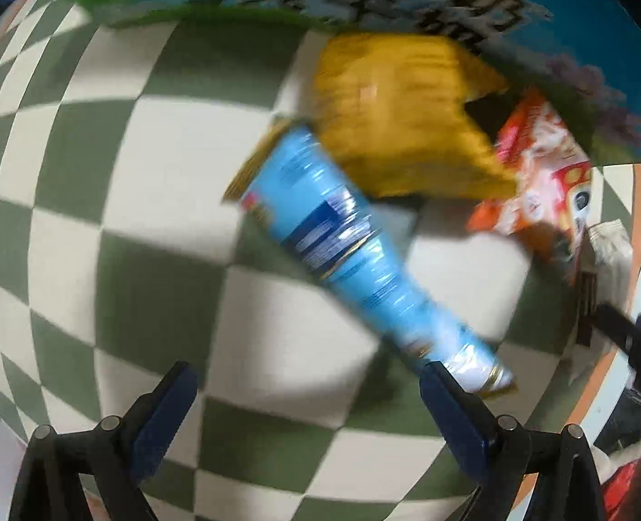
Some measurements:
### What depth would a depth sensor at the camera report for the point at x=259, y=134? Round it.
9 cm

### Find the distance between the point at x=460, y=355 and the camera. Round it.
10 cm

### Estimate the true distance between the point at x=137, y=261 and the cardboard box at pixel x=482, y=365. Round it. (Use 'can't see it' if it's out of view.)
can't see it

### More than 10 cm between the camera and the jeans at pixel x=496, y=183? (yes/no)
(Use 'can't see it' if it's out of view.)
can't see it

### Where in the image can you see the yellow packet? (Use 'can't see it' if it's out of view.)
x=396, y=113

